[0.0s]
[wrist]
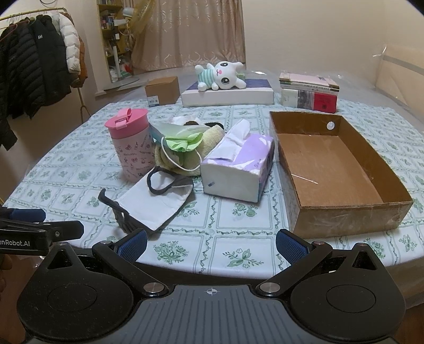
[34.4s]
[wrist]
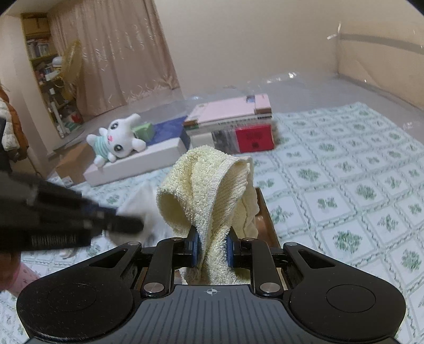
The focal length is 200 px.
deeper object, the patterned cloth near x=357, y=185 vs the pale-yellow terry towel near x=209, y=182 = The patterned cloth
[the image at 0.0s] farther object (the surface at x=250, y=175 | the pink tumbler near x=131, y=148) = The pink tumbler near x=131, y=148
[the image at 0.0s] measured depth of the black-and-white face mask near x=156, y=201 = 34.2 cm
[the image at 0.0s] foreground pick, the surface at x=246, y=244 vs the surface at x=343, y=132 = The surface at x=246, y=244
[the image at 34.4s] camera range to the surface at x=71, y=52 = 111.8 cm
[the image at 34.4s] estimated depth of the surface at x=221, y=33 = 101.4 cm
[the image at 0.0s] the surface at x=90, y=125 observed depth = 73.2 cm
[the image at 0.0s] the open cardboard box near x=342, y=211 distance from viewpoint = 21.3 cm
